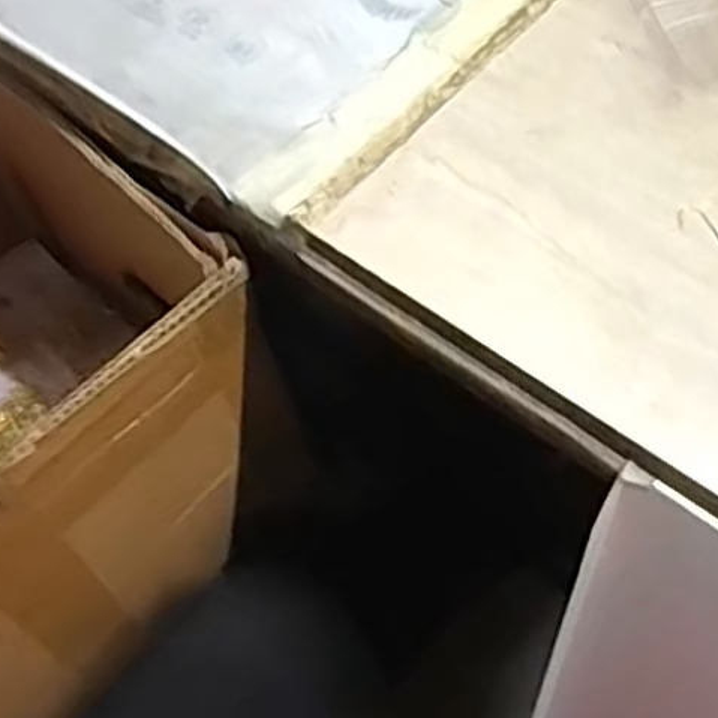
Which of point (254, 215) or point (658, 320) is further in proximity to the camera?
point (254, 215)

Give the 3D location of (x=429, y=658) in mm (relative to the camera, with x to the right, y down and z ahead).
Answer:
(50, 211, 678)

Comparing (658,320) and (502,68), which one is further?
(502,68)

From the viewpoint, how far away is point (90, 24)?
0.550 meters

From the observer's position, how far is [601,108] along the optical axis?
48.0 cm

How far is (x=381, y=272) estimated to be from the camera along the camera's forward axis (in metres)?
0.453

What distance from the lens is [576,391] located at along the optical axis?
1.340ft

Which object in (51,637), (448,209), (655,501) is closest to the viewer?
(655,501)

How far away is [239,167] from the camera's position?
0.491 metres

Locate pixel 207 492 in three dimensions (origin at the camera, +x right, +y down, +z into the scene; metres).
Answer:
(-0.093, 0.082, 0.603)

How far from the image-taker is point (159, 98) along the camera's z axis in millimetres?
521

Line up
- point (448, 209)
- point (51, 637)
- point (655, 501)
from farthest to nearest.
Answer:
point (51, 637), point (448, 209), point (655, 501)

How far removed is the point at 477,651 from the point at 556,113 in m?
0.376

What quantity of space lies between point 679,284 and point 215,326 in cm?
23.3

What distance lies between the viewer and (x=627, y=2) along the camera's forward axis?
0.516m

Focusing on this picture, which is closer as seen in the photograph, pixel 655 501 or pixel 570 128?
pixel 655 501

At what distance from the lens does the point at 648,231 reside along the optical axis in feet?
1.445

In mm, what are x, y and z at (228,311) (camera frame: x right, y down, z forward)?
(-68, -25, 512)

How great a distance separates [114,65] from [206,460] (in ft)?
0.741

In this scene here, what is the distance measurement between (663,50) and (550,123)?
0.075 meters

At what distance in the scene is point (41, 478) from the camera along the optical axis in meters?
0.469

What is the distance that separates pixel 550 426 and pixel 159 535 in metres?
0.273

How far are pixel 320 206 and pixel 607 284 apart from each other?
0.469 ft
